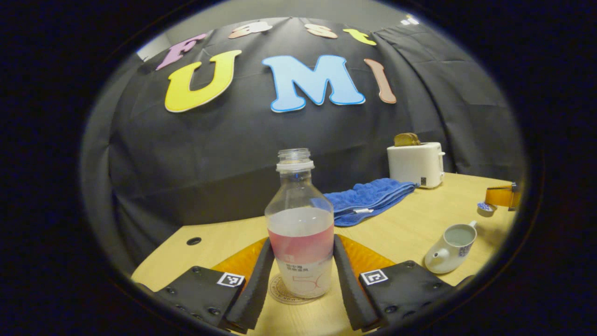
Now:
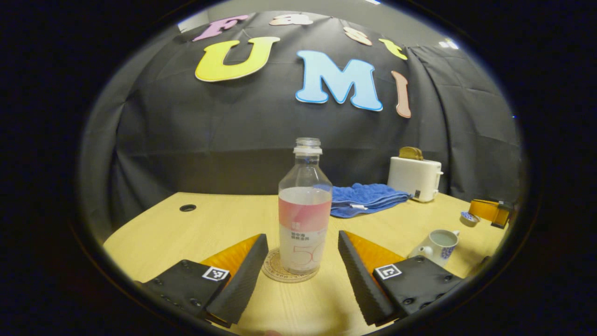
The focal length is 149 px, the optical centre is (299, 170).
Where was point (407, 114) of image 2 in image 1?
[392, 99]
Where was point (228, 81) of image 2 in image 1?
[199, 107]
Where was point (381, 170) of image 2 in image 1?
[380, 163]
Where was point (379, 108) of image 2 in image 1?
[362, 100]
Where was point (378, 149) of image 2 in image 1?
[371, 143]
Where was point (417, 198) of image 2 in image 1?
[424, 185]
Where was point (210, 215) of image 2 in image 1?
[216, 245]
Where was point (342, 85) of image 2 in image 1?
[316, 85]
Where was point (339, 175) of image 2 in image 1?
[337, 180]
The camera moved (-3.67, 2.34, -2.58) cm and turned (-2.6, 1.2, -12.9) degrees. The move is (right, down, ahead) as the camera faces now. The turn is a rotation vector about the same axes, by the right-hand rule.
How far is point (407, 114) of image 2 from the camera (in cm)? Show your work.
In image 1: (392, 99)
Lens distortion: too large to triangulate
Depth: about 60.9 cm
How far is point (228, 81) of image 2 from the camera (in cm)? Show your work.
In image 1: (199, 107)
Lens distortion: too large to triangulate
Depth: about 44.1 cm
